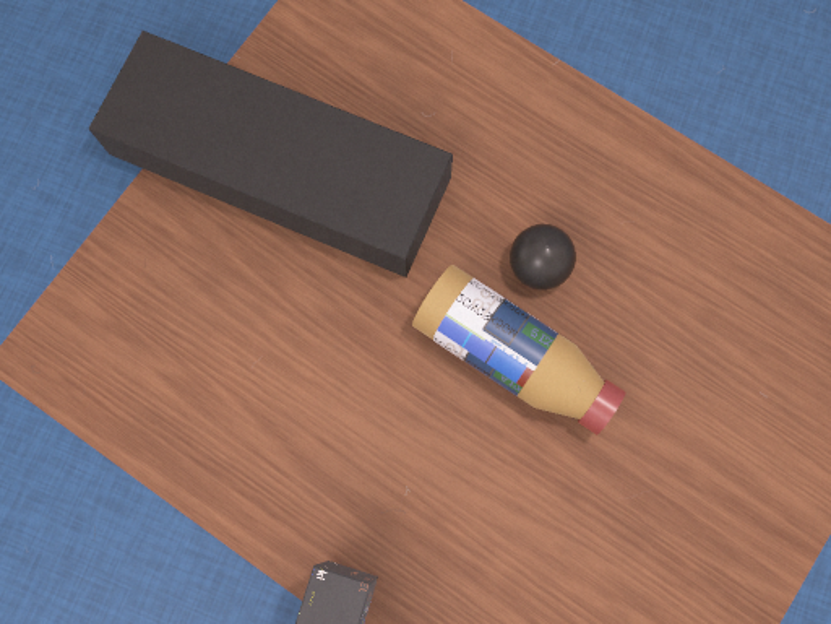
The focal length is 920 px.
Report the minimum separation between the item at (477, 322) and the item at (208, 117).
0.9 in.
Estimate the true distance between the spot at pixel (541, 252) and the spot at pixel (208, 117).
8.5 in.
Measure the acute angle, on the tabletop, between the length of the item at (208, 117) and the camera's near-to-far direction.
66°.
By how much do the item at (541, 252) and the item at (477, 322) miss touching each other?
0.6 in.
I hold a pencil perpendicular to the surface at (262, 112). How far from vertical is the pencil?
0°.
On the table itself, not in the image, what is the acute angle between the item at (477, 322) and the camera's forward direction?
55°.
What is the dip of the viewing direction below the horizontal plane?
77°.
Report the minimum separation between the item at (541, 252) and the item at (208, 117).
2.1 in.
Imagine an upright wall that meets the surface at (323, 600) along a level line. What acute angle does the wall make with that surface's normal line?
0°.
